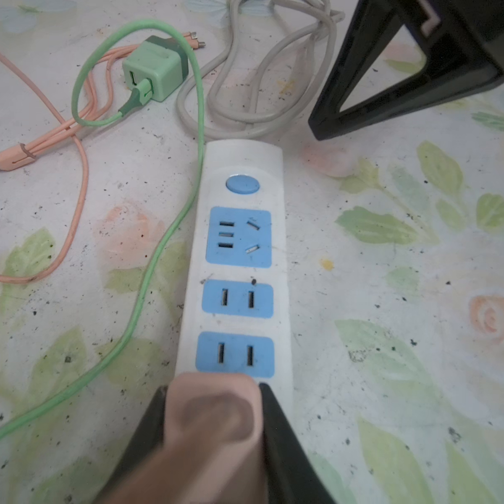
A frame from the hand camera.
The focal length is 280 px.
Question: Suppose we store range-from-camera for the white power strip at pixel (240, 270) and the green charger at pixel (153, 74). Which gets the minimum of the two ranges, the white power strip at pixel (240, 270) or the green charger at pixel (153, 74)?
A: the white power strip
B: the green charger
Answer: A: the white power strip

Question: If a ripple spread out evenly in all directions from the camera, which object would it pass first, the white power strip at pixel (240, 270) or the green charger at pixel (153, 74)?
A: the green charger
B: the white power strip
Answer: B: the white power strip

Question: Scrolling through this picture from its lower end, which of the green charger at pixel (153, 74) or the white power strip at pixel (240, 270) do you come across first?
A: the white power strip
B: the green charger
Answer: A: the white power strip

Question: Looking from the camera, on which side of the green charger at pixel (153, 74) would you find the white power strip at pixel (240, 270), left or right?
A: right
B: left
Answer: A: right

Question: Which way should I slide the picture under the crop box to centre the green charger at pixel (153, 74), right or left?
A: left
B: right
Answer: B: right

